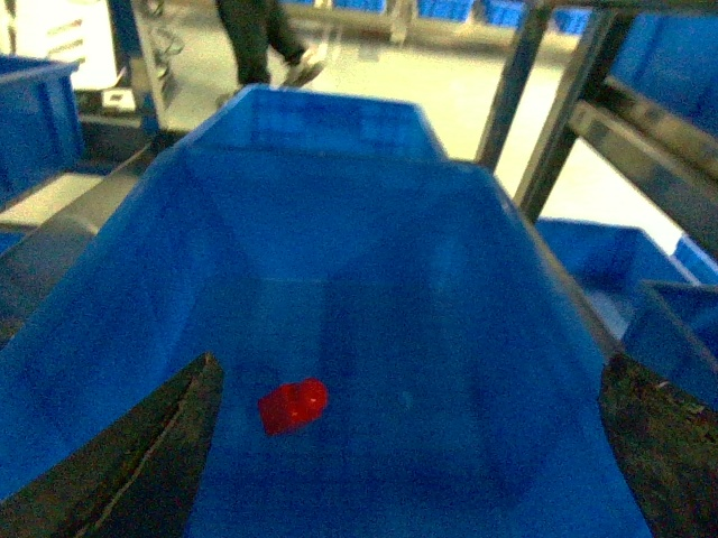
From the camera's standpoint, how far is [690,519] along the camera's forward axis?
0.245 feet

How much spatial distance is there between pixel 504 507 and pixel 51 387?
32.5 cm

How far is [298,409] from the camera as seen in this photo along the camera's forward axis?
14.24 inches

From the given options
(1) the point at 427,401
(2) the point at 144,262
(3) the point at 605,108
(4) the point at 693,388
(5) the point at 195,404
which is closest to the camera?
(5) the point at 195,404

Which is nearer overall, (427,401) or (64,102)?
(427,401)

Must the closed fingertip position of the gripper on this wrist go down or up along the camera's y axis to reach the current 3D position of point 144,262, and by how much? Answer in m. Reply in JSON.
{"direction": "up", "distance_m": 0.036}

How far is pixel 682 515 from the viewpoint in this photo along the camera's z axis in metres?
0.076

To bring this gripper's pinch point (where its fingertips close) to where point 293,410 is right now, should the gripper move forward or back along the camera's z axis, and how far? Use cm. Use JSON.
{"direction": "forward", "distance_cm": 26.0}

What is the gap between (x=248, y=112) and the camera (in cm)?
79.2

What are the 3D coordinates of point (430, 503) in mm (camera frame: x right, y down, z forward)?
(51, 177, 354)

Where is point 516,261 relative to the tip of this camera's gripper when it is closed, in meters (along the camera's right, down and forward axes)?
(0.112, -0.037, 0.260)

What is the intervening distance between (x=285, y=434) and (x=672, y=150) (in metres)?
0.604

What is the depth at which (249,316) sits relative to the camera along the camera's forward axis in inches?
19.41

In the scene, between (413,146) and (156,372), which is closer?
(156,372)

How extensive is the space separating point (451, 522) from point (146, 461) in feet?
1.091

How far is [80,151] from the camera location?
34.55 inches

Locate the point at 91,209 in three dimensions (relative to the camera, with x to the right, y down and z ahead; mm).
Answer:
(-398, -103, 654)

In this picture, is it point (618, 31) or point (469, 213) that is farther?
point (618, 31)

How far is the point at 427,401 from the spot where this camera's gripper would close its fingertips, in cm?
34.6

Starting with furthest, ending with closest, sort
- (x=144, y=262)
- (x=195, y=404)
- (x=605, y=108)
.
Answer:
(x=605, y=108), (x=144, y=262), (x=195, y=404)

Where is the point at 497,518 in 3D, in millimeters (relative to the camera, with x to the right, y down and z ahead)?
(103, 186, 350)

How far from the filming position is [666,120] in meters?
0.618

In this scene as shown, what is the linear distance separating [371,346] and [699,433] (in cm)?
41.3

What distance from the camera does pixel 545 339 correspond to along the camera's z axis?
305 mm

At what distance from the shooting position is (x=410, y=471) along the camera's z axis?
0.374 meters

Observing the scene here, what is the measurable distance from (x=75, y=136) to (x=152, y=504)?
986mm

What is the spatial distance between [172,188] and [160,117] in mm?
543
